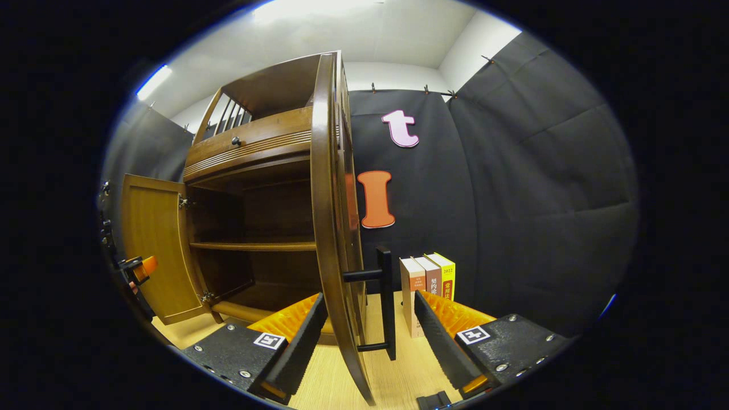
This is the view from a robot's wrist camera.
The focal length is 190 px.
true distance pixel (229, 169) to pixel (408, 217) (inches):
32.5
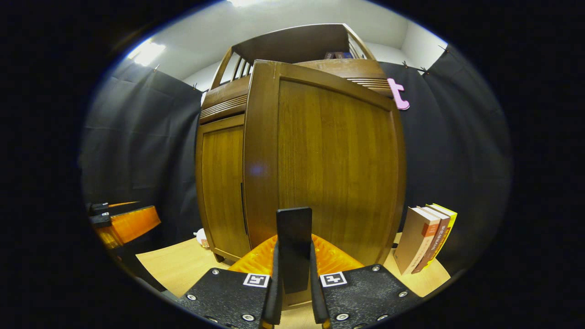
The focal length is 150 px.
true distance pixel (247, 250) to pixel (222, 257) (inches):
10.1
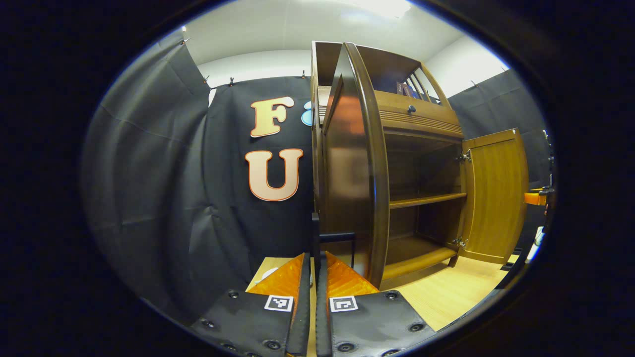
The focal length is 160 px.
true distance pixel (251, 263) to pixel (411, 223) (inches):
41.4
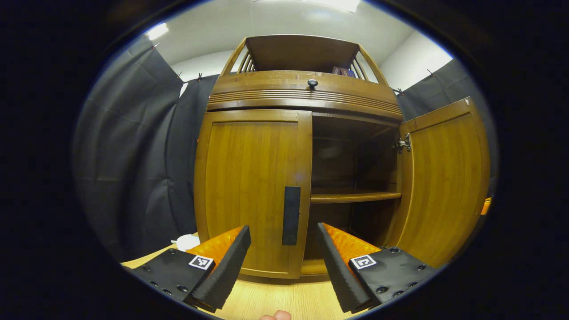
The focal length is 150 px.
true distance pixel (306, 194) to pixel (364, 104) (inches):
12.3
